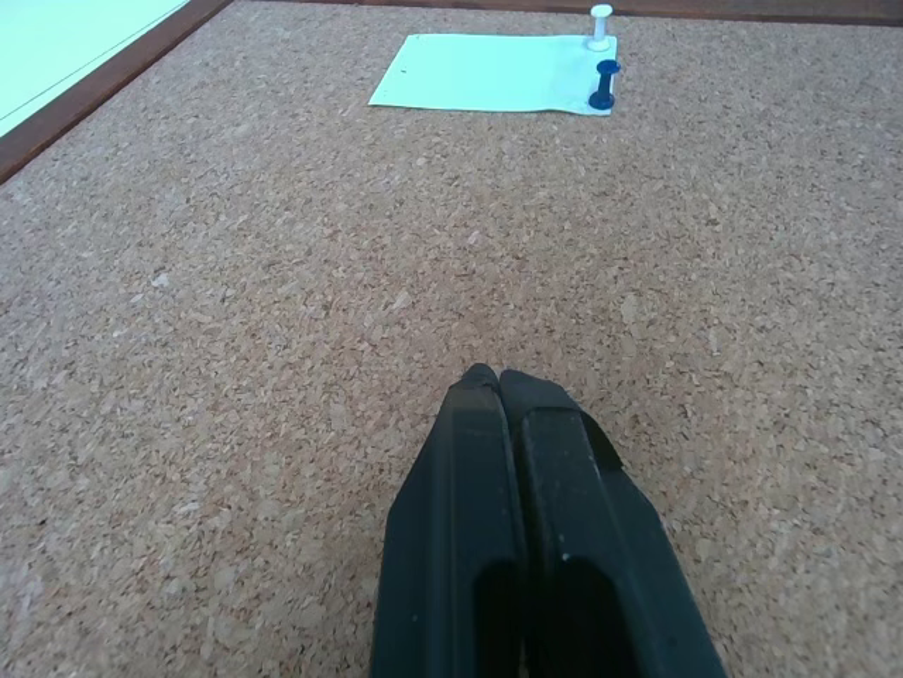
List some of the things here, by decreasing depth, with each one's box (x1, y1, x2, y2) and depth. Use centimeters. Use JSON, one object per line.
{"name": "white push pin", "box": [586, 4, 612, 52], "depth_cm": 18.8}
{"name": "light green paper", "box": [370, 34, 617, 116], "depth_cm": 18.8}
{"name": "blue push pin", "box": [588, 59, 621, 110], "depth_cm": 16.4}

